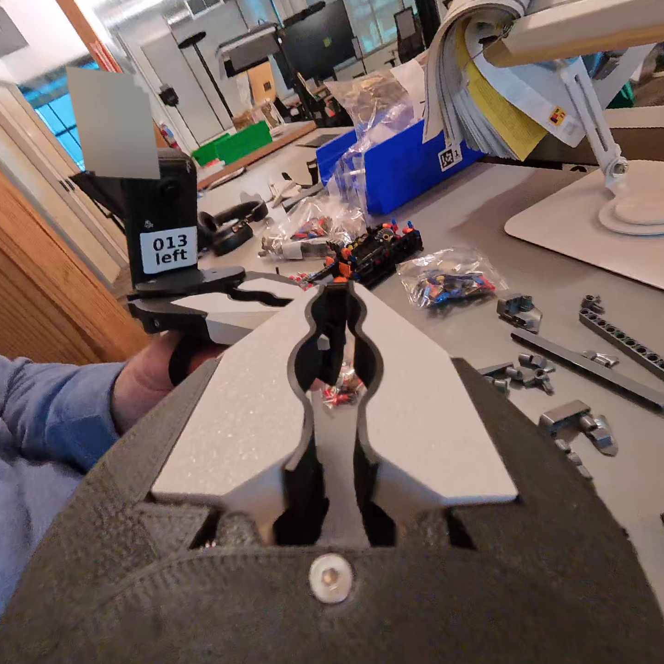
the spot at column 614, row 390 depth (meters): 0.224
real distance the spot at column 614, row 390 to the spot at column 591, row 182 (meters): 0.294
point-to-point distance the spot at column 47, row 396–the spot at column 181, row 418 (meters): 0.306
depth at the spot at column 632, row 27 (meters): 0.223
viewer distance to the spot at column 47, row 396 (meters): 0.307
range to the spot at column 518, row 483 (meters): 0.066
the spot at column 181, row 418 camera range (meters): 0.078
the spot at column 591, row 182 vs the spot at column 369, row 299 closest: spot at column 369, row 299
